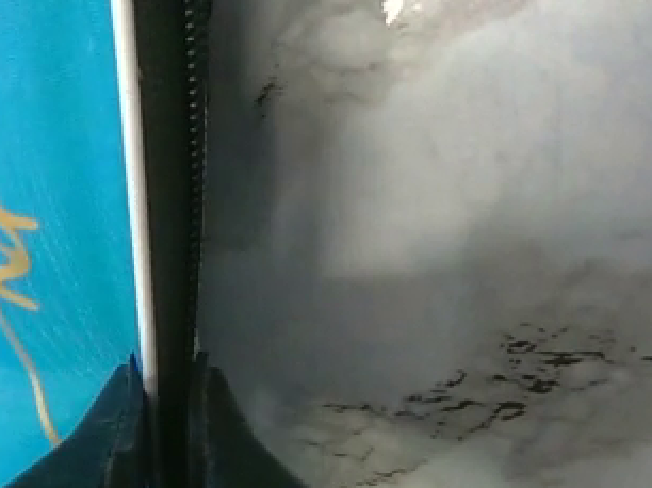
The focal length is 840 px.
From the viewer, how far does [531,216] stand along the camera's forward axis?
11.5 centimetres

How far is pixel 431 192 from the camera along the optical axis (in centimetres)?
12.1

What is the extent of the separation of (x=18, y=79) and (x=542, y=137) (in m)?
0.085

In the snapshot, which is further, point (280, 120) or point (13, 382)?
point (13, 382)

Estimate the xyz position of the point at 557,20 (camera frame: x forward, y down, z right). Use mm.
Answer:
(103, -26, 27)

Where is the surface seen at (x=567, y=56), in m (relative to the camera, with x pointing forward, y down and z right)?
(0.104, -0.022, 0.028)

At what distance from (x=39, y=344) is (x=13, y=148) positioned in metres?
0.044

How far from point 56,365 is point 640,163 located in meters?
0.117

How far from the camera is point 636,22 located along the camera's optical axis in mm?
99

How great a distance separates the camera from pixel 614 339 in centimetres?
11.5

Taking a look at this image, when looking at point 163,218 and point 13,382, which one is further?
point 13,382

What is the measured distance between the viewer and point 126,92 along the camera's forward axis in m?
0.116

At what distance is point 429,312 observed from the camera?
0.423 ft

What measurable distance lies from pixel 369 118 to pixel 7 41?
0.205 ft

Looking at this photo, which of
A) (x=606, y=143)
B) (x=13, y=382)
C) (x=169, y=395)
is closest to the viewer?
(x=606, y=143)

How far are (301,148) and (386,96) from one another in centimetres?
1.7

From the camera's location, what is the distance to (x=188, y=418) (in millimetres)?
112

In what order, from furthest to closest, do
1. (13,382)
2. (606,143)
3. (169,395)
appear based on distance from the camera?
(13,382), (169,395), (606,143)

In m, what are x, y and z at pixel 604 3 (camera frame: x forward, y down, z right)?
(0.100, -0.027, 0.031)

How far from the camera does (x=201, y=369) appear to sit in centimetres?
13.9

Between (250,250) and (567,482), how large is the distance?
2.42 inches

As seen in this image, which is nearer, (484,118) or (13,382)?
(484,118)

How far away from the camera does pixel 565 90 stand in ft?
0.348
